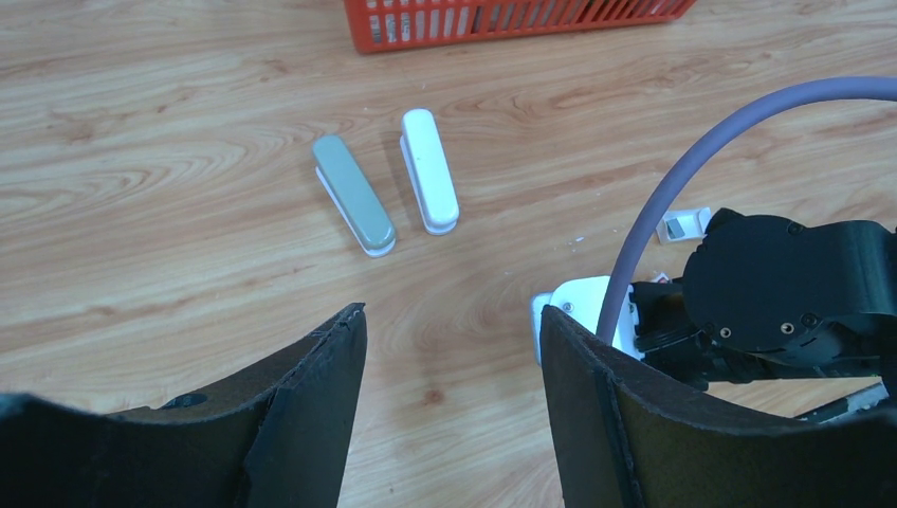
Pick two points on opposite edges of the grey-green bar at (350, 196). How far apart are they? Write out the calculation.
Actual span ≈ 3.2 cm
Edge pixels: (336, 206), (369, 185)
Span in pixels = √((369 − 336)² + (206 − 185)²) = 39 px
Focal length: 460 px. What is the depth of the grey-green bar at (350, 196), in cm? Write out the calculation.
Depth = focal length × actual span ÷ span in pixels = 460 × 3.2 ÷ 39 = 37.7 cm
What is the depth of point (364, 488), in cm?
34.7
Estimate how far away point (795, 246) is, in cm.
17.0
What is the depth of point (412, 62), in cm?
47.1
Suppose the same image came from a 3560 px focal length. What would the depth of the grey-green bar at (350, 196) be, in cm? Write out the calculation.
Depth = focal length × actual span ÷ span in pixels = 3560 × 3.2 ÷ 39 = 292.1 cm
